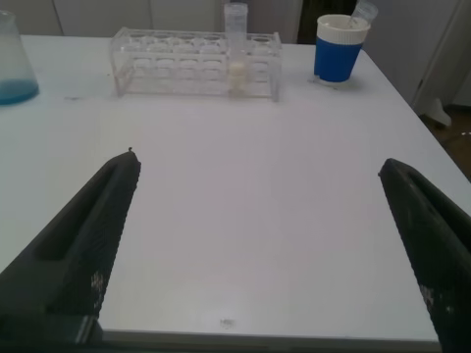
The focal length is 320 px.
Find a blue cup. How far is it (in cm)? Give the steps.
Position in the image: (340, 35)
Edges: (316, 47), (359, 51)
Apparent size = √((359 - 316)² + (51 - 47)²) = 43 px
Real size ≈ 6.3 cm
Distance from the camera = focal length × real size / apparent size = 320 × 6.3 / 43 = 46.9 cm
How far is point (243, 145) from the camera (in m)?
0.384
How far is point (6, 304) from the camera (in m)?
0.064
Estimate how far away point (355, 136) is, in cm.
40.4
